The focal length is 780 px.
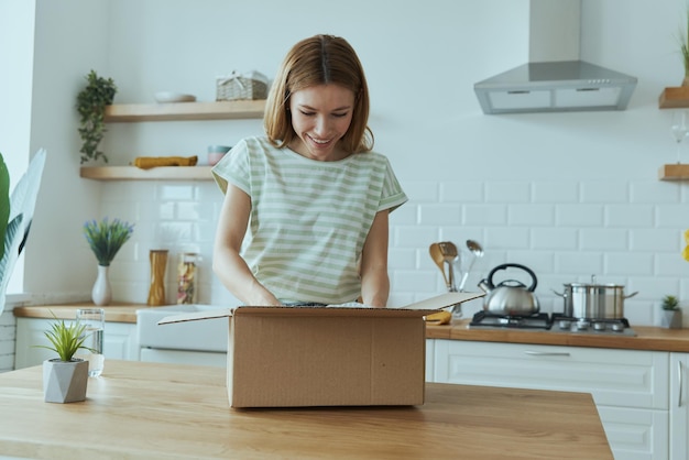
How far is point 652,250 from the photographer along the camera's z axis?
134 inches

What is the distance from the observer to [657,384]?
2.83 m

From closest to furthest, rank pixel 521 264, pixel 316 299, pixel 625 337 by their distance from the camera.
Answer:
pixel 316 299, pixel 625 337, pixel 521 264

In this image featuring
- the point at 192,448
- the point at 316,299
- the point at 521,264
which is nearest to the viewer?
the point at 192,448

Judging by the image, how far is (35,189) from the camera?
2.95m

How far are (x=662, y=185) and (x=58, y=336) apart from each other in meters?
2.73

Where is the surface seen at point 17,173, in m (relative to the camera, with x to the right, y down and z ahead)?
(-1.52, -0.26, 3.61)

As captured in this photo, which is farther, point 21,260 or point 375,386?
point 21,260

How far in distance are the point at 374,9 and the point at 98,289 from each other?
191 cm

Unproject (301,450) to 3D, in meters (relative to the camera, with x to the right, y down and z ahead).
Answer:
(-0.06, 0.32, 1.12)

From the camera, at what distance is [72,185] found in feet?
12.9

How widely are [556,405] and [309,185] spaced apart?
71 centimetres

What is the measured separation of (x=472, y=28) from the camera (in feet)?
12.0

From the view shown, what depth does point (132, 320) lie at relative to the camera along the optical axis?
3.38 meters

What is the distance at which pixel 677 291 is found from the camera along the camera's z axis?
3.36 meters

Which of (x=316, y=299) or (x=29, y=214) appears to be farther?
(x=29, y=214)

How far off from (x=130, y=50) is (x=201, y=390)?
9.79ft

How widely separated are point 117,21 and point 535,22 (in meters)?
2.20

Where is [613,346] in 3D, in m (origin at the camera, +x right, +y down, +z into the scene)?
(0.99, 0.43, 2.87)

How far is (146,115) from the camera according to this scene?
12.8 ft

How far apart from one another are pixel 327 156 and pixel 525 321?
1.63 m

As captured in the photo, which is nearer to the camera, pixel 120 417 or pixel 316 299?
pixel 120 417

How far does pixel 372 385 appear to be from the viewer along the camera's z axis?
1416 mm
